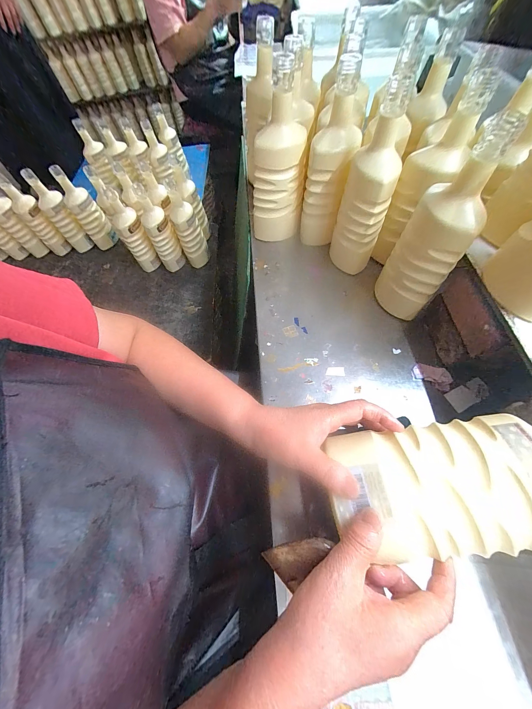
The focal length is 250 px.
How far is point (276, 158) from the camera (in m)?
0.415
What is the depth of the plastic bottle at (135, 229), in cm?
76.9
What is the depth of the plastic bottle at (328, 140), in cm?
44.4
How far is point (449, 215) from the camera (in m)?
0.315
